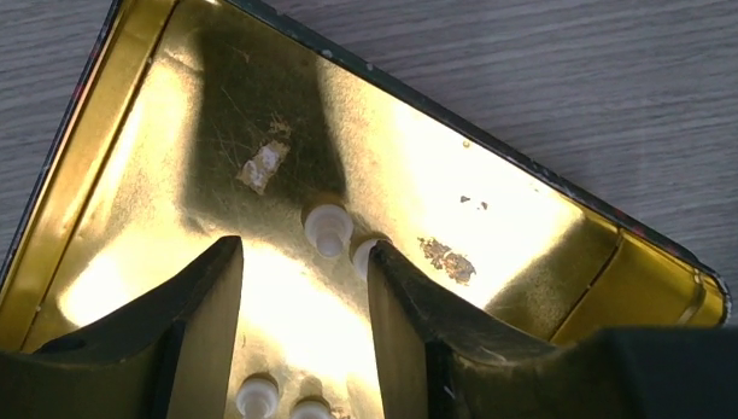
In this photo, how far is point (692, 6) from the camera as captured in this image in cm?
17.3

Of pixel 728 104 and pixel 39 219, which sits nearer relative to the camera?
pixel 39 219

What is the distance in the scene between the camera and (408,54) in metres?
0.169

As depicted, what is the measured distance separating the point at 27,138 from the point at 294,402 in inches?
5.35

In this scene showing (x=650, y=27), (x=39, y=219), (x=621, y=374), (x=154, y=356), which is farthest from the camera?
(x=650, y=27)

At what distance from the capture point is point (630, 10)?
0.172 m

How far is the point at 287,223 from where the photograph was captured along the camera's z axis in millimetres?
178

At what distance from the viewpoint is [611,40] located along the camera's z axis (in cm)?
17.4

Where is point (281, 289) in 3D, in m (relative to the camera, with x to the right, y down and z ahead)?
(-0.032, 0.028, 0.185)

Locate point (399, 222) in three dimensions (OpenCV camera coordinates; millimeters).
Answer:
(10, 4, 182)

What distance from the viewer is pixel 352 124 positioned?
0.170 m

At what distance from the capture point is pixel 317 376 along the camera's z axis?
0.197 meters

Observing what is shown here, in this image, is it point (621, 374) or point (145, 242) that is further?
point (145, 242)

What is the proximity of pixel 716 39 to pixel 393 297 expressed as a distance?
150 millimetres

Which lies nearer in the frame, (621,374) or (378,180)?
(621,374)

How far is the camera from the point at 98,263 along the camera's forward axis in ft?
0.576

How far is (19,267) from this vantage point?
0.439 ft

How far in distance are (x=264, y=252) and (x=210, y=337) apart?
0.277 feet

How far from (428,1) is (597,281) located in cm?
11.4

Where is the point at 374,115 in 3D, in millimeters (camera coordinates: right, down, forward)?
(1, -31, 170)

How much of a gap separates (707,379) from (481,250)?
0.506ft

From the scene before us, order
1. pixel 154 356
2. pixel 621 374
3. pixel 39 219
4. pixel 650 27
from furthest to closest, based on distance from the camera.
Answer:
1. pixel 650 27
2. pixel 39 219
3. pixel 154 356
4. pixel 621 374

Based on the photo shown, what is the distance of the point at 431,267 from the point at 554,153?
57 millimetres
